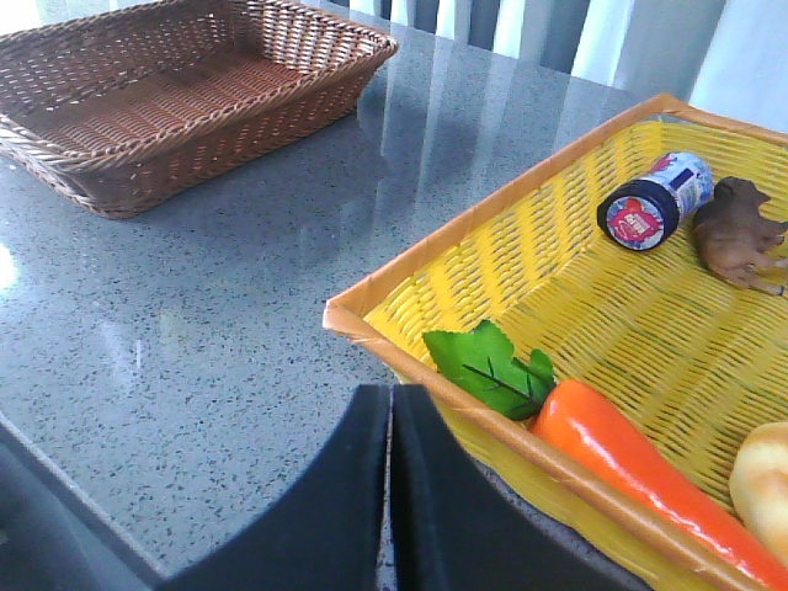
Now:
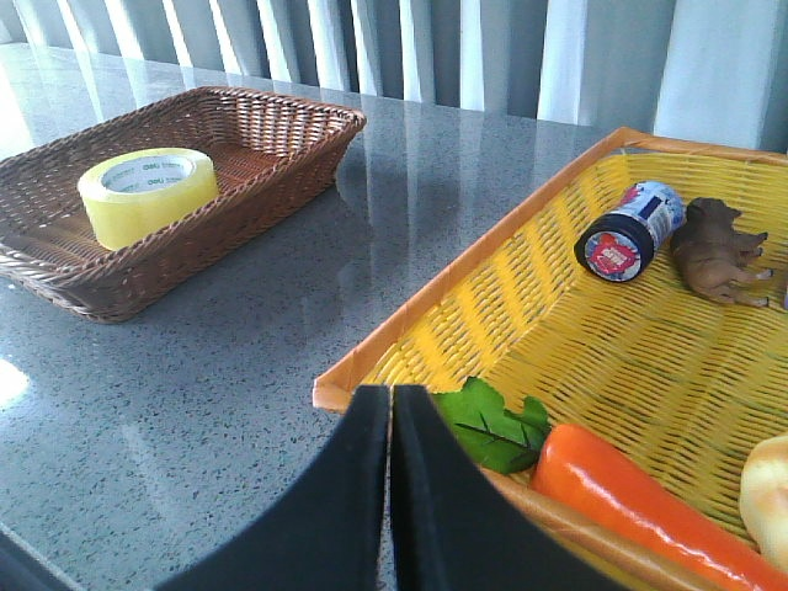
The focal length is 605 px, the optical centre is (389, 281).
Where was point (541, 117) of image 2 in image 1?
[575, 74]
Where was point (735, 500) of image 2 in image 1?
[726, 477]
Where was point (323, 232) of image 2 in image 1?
[339, 158]
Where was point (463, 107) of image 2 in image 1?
[496, 51]
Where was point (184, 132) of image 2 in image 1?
[204, 33]
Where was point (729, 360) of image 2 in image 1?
[736, 342]
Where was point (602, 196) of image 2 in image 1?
[632, 161]
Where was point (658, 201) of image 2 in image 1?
[689, 173]
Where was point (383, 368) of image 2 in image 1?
[395, 300]
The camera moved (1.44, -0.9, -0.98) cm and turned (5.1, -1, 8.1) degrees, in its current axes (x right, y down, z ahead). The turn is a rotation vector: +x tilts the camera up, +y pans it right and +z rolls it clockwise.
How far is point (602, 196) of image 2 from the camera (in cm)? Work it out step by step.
In image 1: (632, 161)
Lens distortion: small
Corrected for the turn = (632, 161) rotated by (-5.1, 1, -8.1) degrees = (625, 182)
Disparity in x = 625 - 602 = 23 px
Pixels from centre = 625 - 389 = 236 px
Depth = (focal length * move right - pixels from centre * move ahead) / disparity = (605 * 1.44 - 236 * (-0.98)) / 23 = (871.2 - (-231.28)) / 23 = 1102.48 / 23 = 47.9 cm
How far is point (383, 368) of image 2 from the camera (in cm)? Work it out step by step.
In image 1: (395, 300)
Lens distortion: small
Corrected for the turn = (395, 300) rotated by (-5.1, 1, -8.1) degrees = (412, 352)
Disparity in x = 412 - 383 = 29 px
Pixels from centre = 412 - 389 = 23 px
Depth = (focal length * move right - pixels from centre * move ahead) / disparity = (605 * 1.44 - 23 * (-0.98)) / 29 = (871.2 - (-22.54)) / 29 = 893.74 / 29 = 30.8 cm
